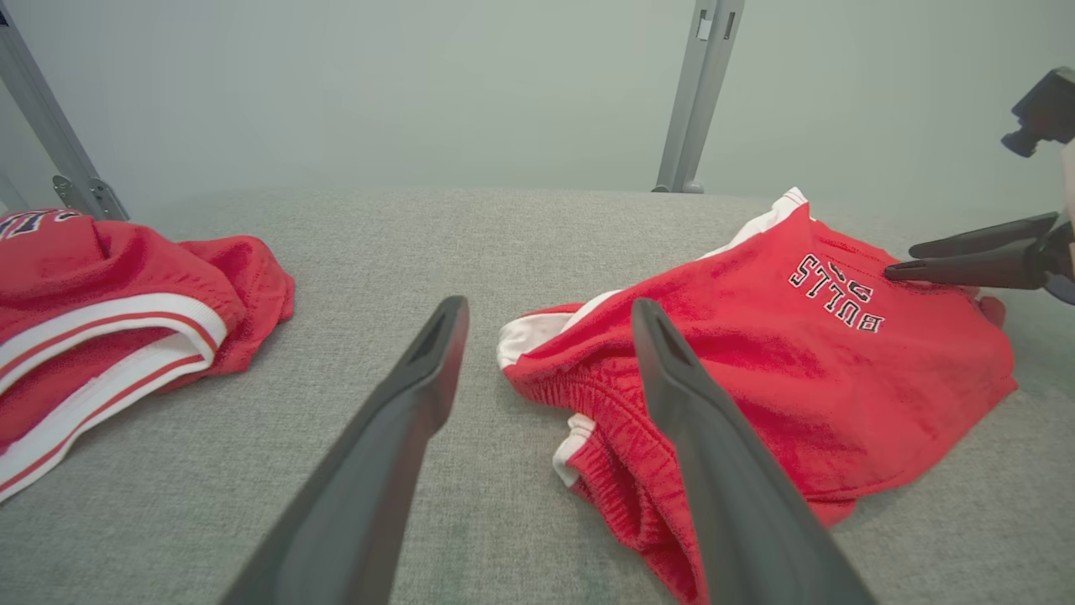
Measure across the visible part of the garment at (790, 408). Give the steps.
Actual span ≈ 13.0 cm
Opposite edges: (702, 258), (851, 511)
Span in the image = √((851 - 702)² + (511 - 258)²) = 294 px
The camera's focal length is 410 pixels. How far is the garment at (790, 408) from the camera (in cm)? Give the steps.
Depth = focal length × actual span / span in the image = 410 × 13.0 / 294 = 18.1 cm
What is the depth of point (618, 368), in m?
0.17
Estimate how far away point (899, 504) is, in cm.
16.4
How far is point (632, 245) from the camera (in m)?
0.30
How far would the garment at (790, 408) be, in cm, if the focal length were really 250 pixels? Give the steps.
Depth = focal length × actual span / span in the image = 250 × 13.0 / 294 = 11.1 cm
